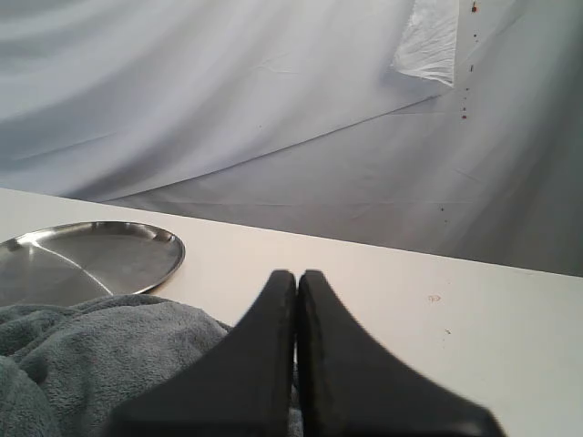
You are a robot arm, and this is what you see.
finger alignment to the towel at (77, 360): left by 5.4 in; down by 5.0 in
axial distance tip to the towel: 5.5 in
